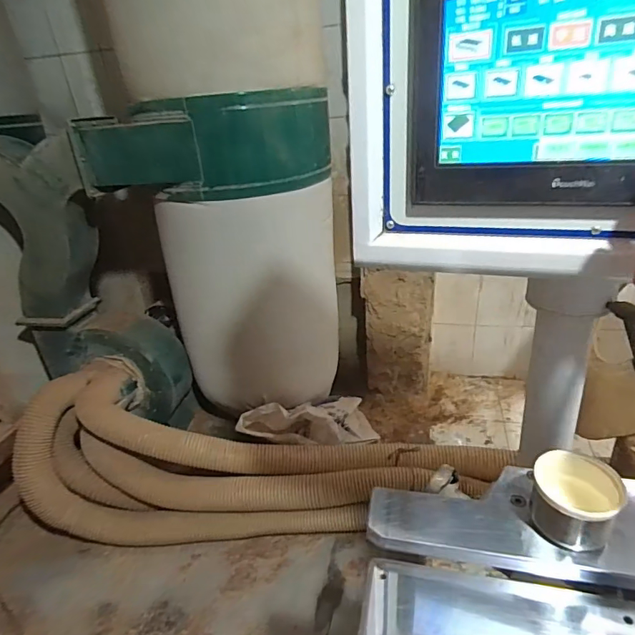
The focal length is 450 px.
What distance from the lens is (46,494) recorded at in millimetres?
1388

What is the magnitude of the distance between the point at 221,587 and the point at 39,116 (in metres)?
1.960

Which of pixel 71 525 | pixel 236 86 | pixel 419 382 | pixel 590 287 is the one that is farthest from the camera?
pixel 419 382

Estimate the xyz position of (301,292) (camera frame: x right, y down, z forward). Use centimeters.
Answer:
(-5.3, -8.4, 149.6)

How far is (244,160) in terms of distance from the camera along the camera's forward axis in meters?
1.318

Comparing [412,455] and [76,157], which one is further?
[412,455]

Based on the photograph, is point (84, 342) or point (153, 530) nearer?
point (153, 530)

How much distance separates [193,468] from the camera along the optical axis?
1.488 m

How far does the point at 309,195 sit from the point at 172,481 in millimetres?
1040

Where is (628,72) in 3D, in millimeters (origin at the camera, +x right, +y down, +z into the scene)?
(235, -185, 336)

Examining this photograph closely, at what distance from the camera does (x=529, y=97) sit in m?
0.365

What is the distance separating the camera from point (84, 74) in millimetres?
1959

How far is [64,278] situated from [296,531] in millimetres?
1090

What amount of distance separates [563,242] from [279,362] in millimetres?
1240

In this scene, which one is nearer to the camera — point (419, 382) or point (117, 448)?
point (117, 448)

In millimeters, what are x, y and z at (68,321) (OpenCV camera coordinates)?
(-825, 13, 1499)

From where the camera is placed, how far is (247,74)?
4.142 feet

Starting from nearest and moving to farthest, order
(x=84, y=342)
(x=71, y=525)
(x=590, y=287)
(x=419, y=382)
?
(x=590, y=287)
(x=71, y=525)
(x=84, y=342)
(x=419, y=382)

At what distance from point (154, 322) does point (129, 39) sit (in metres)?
0.859

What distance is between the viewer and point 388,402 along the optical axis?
77.64 inches

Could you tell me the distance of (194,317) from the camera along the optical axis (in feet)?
5.033

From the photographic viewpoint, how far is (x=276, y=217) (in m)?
1.380

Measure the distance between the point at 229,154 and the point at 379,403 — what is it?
47.97 inches
